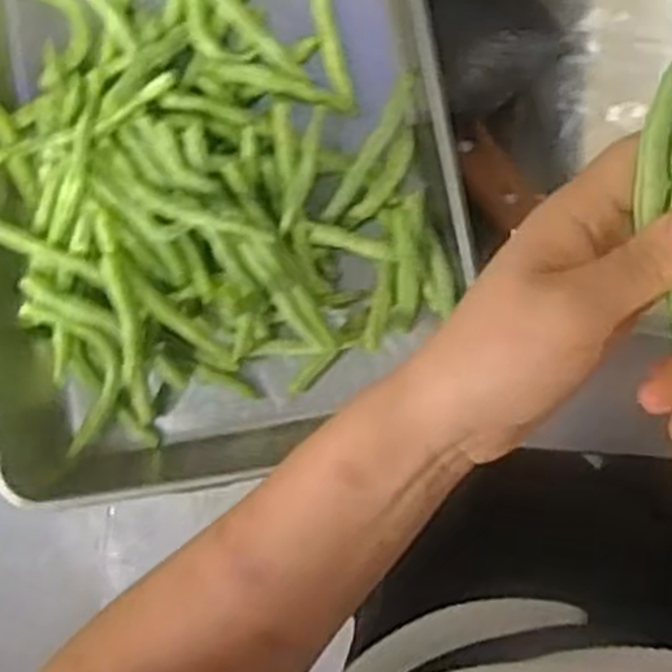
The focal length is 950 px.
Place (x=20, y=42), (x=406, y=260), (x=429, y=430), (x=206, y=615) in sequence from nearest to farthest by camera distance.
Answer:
(x=429, y=430) → (x=206, y=615) → (x=406, y=260) → (x=20, y=42)

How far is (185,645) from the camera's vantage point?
373 millimetres

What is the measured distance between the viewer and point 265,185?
51.9cm

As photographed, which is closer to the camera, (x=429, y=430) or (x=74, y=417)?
(x=429, y=430)

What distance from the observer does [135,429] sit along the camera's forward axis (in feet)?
1.854

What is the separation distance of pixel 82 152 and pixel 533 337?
313 millimetres

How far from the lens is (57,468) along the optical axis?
1.832 feet

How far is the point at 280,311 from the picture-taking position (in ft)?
1.720

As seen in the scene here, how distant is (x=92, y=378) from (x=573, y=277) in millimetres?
343

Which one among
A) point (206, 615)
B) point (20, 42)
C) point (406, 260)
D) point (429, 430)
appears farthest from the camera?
point (20, 42)

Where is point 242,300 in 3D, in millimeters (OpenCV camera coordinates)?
(-51, -20, 524)

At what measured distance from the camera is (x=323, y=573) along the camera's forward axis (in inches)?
14.47

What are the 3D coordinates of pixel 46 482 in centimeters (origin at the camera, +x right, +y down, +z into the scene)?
(-16.2, 8.2, 55.2)

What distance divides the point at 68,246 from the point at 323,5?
199 mm

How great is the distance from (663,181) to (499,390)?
0.092 m

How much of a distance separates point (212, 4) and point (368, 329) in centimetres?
20.9

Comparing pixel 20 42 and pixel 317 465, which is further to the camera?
pixel 20 42

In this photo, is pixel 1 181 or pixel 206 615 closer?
pixel 206 615

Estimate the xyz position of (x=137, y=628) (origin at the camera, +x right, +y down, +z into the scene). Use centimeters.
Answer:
(-7.6, 11.2, 37.7)

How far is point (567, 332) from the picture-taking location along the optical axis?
30.7 centimetres

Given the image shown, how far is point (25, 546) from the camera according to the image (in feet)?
4.668

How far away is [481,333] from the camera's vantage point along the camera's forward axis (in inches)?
12.50

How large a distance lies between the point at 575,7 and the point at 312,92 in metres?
0.160
